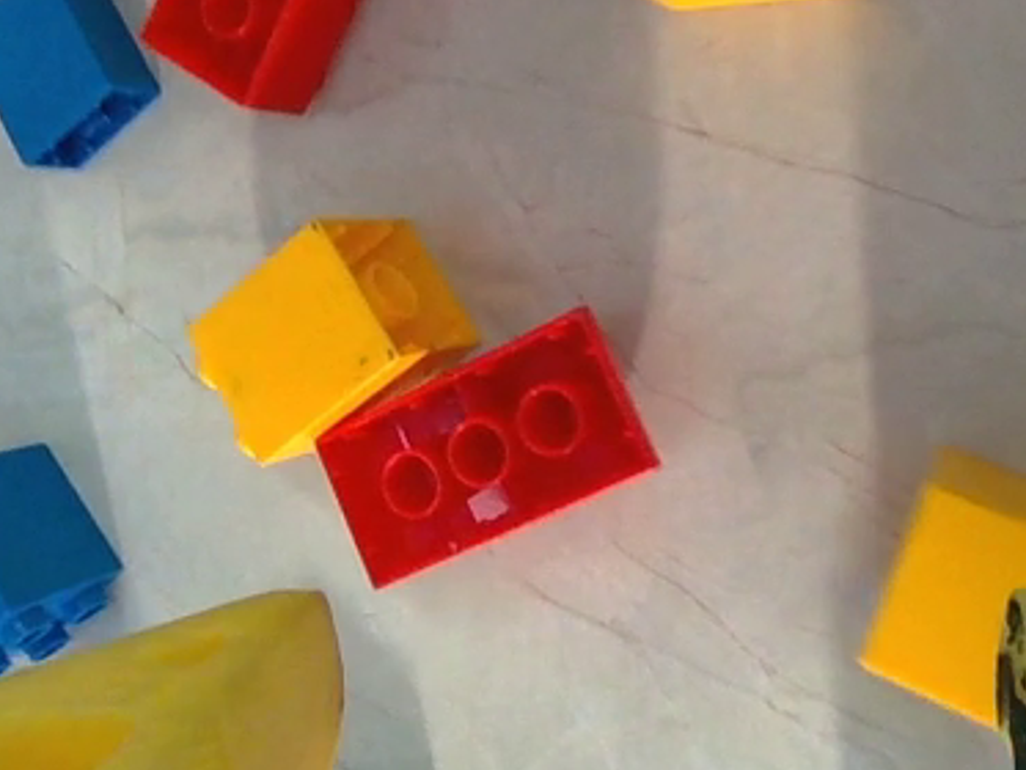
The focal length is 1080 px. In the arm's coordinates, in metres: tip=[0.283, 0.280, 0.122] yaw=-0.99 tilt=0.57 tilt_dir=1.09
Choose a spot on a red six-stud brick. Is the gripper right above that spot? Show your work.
Red six-stud brick: at (485, 444)
Where the gripper would land: (845, 446)
Error right in the picture ≈ -0.065 m
Error up in the picture ≈ 0.001 m
Picture right, in the arm's axes = (cos(yaw), sin(yaw)) = (cos(-0.99), sin(-0.99)) = (0.549, -0.836)
Picture up, in the arm's axes = (-sin(yaw), cos(yaw)) = (0.836, 0.549)
Move = error right × picture right + error up × picture up = -0.065 × (0.549, -0.836) + 0.001 × (0.836, 0.549) = (-0.035, 0.055) m
New position = tip + move = (0.283, 0.280) + (-0.035, 0.055) = (0.248, 0.335) m
Length of the move = √((-0.035)² + 0.055²) = 0.065 m
Lined up (within 0.02 m)? 0.065 ≥ 0.02, so no
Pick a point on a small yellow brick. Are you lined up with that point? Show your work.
Small yellow brick: at (331, 336)
Where the gripper would land: (845, 446)
Error right in the picture ≈ -0.090 m
Error up in the picture ≈ 0.021 m
Picture right, in the arm's axes = (cos(yaw), sin(yaw)) = (cos(-0.99), sin(-0.99)) = (0.549, -0.836)
Picture up, in the arm's axes = (-sin(yaw), cos(yaw)) = (0.836, 0.549)
Move = error right × picture right + error up × picture up = -0.090 × (0.549, -0.836) + 0.021 × (0.836, 0.549) = (-0.032, 0.087) m
New position = tip + move = (0.283, 0.280) + (-0.032, 0.087) = (0.251, 0.367) m
Length of the move = √((-0.032)² + 0.087²) = 0.093 m
Lined up (within 0.02 m)? 0.093 ≥ 0.02, so no
